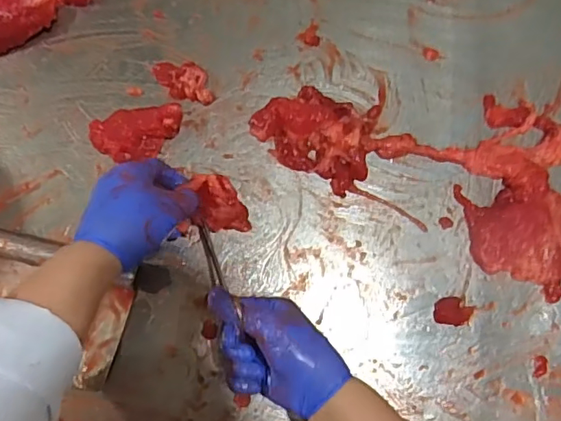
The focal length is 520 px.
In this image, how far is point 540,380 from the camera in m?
0.499

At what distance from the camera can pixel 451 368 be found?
49.5cm

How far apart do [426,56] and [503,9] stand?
10.1 cm

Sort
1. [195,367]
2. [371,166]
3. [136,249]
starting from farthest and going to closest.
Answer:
[371,166] → [195,367] → [136,249]

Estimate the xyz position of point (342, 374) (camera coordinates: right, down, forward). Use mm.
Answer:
(49, 130, 415)

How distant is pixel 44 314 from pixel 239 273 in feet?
0.677

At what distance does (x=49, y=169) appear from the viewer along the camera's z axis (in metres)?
0.512

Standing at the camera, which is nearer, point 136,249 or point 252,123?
point 136,249

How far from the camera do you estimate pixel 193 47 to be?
547 millimetres

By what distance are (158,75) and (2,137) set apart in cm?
16.9

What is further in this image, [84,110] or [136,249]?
[84,110]

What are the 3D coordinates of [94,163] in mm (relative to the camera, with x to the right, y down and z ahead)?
(-185, -46, 512)

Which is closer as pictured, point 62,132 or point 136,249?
point 136,249

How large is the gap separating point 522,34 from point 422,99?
13.5 cm

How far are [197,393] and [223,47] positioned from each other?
1.146ft

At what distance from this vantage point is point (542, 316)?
0.511m

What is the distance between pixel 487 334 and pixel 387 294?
0.102 meters

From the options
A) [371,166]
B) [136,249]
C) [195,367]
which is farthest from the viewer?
[371,166]

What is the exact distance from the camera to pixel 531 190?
51.5 centimetres

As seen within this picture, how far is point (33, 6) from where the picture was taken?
0.524m

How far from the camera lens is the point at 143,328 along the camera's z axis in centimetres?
48.6

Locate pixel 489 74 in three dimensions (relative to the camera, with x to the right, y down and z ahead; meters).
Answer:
(0.222, -0.145, 0.569)

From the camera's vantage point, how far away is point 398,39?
0.573 meters
